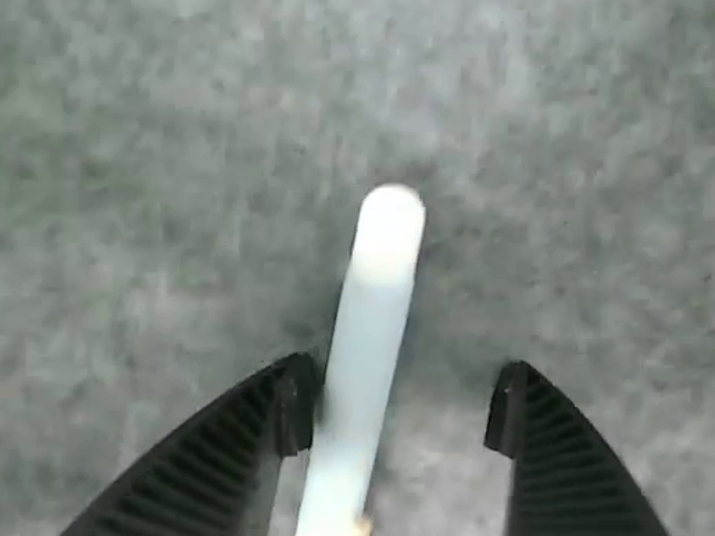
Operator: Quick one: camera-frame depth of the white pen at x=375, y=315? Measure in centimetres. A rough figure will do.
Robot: That's 11 cm.
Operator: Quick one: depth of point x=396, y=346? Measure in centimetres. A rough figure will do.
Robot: That's 12 cm.
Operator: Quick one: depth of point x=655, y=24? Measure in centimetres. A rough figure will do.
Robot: That's 11 cm.
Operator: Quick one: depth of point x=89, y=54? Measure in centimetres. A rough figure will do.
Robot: That's 12 cm.
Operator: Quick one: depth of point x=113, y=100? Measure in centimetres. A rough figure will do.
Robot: That's 12 cm.
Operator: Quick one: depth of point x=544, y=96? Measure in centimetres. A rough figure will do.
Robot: That's 12 cm.
